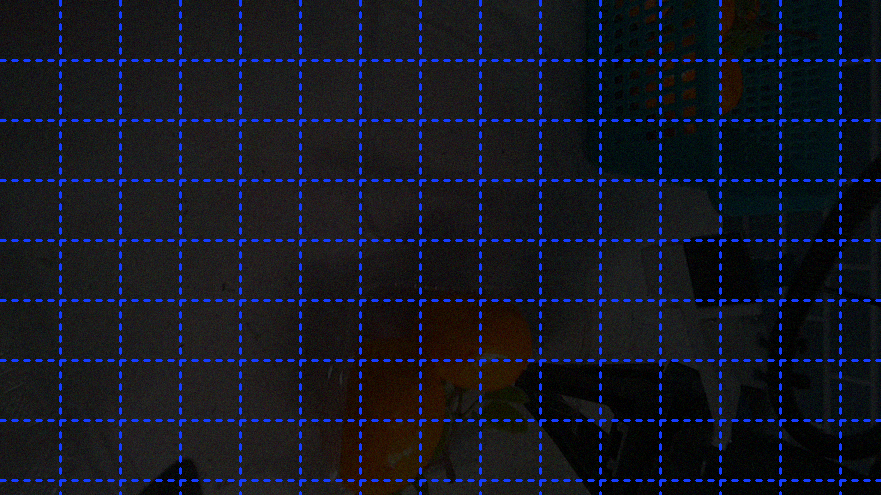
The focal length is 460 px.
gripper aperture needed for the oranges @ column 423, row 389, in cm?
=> 4.4 centimetres
